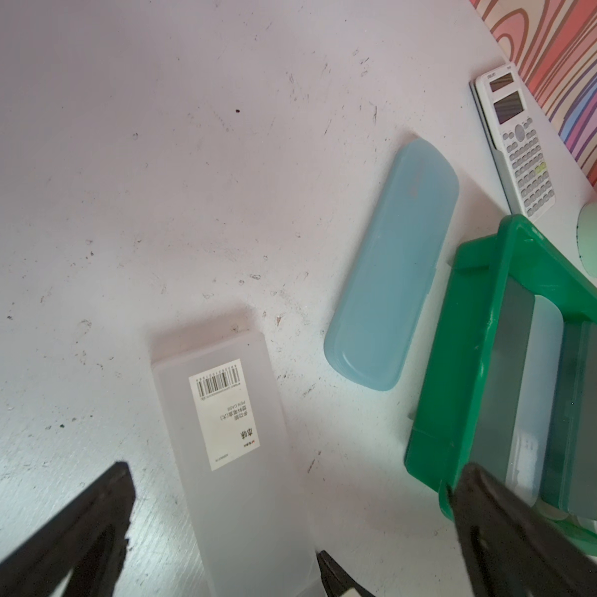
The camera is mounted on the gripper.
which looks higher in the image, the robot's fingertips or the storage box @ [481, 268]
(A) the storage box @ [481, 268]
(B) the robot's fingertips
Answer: (A)
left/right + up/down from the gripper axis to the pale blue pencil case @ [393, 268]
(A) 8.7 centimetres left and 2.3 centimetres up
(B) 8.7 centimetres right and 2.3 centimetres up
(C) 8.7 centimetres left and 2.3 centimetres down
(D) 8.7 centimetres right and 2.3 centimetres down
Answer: (D)
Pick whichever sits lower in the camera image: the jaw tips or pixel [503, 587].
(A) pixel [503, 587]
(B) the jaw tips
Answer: (A)
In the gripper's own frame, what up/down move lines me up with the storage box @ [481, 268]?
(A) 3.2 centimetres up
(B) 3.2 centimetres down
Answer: (B)
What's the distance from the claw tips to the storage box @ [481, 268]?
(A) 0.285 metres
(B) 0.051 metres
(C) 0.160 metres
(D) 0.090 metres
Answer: (A)
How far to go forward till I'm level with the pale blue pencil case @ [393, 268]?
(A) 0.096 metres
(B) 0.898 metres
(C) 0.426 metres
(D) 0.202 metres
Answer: (D)
